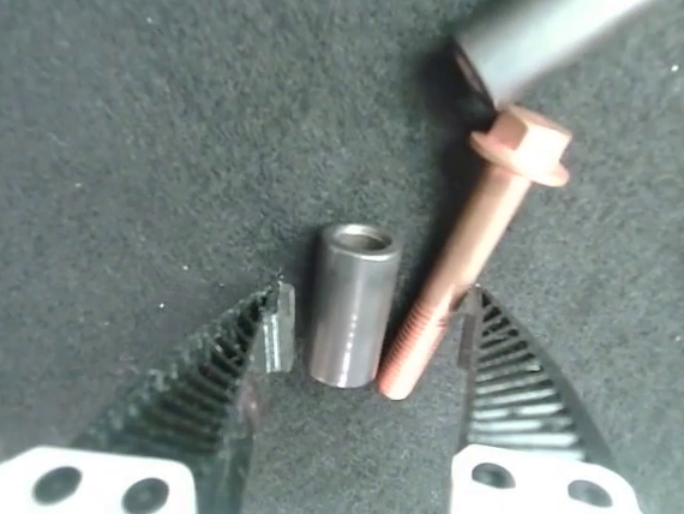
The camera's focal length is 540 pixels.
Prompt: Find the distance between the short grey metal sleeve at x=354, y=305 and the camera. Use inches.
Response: around 5.0 in

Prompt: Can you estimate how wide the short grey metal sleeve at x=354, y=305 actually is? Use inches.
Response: around 0.7 in

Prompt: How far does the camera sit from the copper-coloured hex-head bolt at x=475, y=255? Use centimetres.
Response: around 12.9 cm

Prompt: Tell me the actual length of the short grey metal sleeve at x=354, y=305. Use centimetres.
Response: around 4.1 cm

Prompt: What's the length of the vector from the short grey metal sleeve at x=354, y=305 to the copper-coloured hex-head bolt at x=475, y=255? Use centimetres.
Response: around 3.1 cm

